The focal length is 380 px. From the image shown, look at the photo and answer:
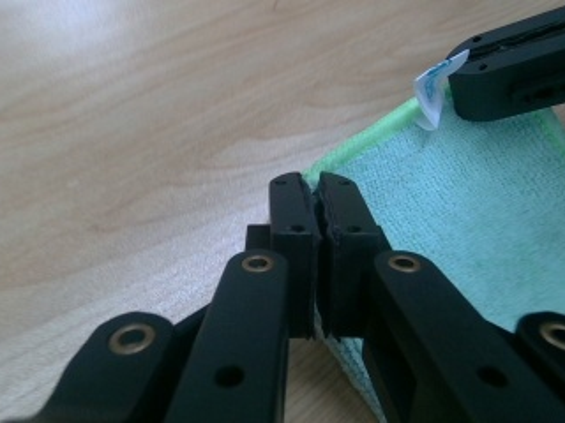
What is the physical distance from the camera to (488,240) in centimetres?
12.5

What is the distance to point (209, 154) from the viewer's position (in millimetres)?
138

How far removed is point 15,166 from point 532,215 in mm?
172

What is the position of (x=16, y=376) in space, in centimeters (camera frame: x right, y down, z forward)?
(-7.0, 4.3, 9.9)

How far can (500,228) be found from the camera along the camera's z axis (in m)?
0.13

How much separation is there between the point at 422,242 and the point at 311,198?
4.5 centimetres

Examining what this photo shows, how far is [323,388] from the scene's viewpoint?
11.2 centimetres

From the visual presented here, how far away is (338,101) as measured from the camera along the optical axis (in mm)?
160

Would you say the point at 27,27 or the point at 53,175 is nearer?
the point at 53,175

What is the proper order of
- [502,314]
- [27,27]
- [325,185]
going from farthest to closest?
1. [27,27]
2. [502,314]
3. [325,185]

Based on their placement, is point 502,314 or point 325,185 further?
point 502,314

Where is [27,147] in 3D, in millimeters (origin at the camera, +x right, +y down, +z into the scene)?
(-85, -22, 127)

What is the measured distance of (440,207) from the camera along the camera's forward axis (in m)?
0.12

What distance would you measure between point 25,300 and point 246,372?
88 millimetres

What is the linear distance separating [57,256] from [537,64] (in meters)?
0.16

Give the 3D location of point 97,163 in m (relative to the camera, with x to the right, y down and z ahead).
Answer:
(-0.062, -0.016, 0.129)

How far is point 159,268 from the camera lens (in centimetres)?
11.8

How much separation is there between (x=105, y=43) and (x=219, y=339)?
0.463ft

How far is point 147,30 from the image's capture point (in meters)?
0.16

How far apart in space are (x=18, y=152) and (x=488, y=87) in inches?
6.18

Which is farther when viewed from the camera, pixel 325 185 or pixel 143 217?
pixel 143 217

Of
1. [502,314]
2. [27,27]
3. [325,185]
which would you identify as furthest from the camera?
[27,27]

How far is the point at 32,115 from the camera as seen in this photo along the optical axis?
132 millimetres
